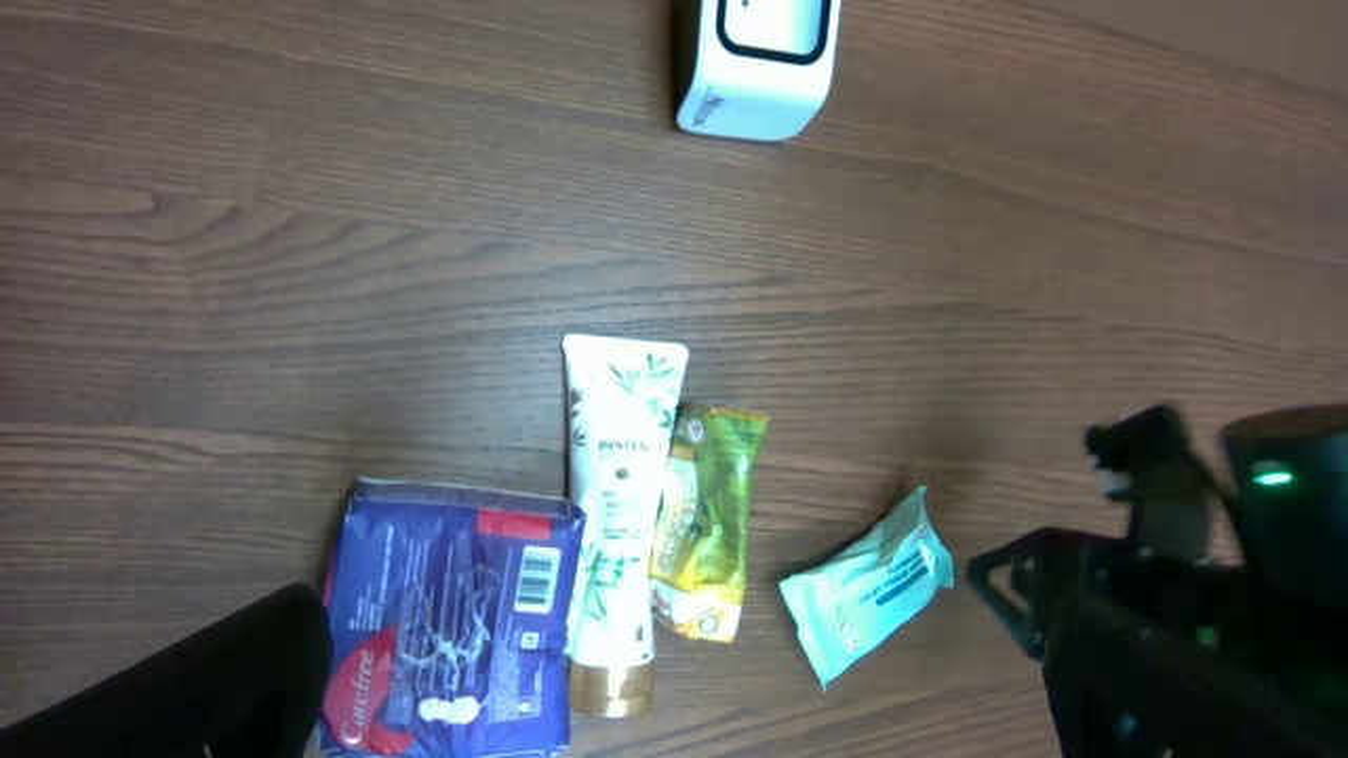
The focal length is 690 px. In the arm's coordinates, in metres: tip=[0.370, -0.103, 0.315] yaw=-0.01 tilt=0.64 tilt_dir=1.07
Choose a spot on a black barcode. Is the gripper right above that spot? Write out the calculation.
Black barcode: at (540, 561)
Going straight down, the gripper lands at: (496, 493)
Error right in the image ≈ 0.021 m
Error up in the image ≈ -0.034 m
Image right, in the arm's axes = (cos(yaw), sin(yaw)) = (cos(-0.01), sin(-0.01)) = (1.000, -0.010)
Image up, in the arm's axes = (-sin(yaw), cos(yaw)) = (0.010, 1.000)
Move = error right * image right + error up * image up = 0.021 * (1.000, -0.010) + (-0.034) * (0.010, 1.000) = (0.021, -0.034) m
Target = tip + move = (0.370, -0.103) + (0.021, -0.034) = (0.391, -0.137) m
Length of the move = sqrt(0.021^2 + (-0.034)^2) = 0.040 m
Lined up (within 0.02 m)? 0.040 >= 0.02, so no
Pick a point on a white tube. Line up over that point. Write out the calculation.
White tube: at (624, 371)
Going straight down, the gripper lands at: (496, 493)
Error right in the image ≈ 0.074 m
Error up in the image ≈ 0.071 m
Image right, in the arm's axes = (cos(yaw), sin(yaw)) = (cos(-0.01), sin(-0.01)) = (1.000, -0.010)
Image up, in the arm's axes = (-sin(yaw), cos(yaw)) = (0.010, 1.000)
Move = error right * image right + error up * image up = 0.074 * (1.000, -0.010) + 0.071 * (0.010, 1.000) = (0.075, 0.070) m
Target = tip + move = (0.370, -0.103) + (0.075, 0.070) = (0.445, -0.033) m
Length of the move = sqrt(0.075^2 + 0.070^2) = 0.103 m
Lined up to begin with (within 0.02 m)? 0.103 >= 0.02, so no
